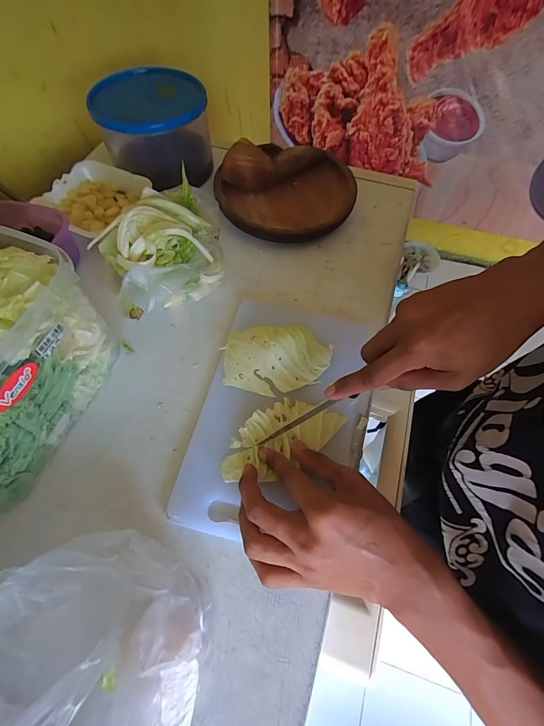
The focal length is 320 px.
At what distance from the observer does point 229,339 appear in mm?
351

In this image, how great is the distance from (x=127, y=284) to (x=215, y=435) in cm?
17.4

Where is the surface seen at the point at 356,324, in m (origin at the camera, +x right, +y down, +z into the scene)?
(0.097, -0.045, 0.373)

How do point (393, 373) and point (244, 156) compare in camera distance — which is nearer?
point (393, 373)

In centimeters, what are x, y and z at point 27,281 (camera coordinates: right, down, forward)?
(-18.4, -6.1, 24.4)

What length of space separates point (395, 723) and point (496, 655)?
3.668 ft

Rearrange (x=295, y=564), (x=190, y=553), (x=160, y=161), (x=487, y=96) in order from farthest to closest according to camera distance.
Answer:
1. (x=487, y=96)
2. (x=160, y=161)
3. (x=190, y=553)
4. (x=295, y=564)

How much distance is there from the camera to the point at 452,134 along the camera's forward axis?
1224mm

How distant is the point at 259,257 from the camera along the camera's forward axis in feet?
1.374

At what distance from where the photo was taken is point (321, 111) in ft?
4.206

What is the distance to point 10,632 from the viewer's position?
0.212 m

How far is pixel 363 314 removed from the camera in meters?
0.384

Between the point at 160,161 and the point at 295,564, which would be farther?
the point at 160,161

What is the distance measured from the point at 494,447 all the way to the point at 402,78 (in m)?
1.416

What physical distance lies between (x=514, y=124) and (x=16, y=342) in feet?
5.255

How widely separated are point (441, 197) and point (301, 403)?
1.494 m

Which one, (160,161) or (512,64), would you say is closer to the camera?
(160,161)

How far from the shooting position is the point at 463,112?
3.776ft

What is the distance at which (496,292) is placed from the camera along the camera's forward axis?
0.224 meters

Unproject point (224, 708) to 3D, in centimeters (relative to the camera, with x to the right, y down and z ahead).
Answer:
(-3.3, 24.3, 22.9)

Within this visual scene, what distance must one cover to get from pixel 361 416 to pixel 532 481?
139 millimetres

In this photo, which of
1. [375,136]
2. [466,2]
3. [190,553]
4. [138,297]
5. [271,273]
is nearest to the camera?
[190,553]

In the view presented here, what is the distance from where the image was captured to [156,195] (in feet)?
1.154
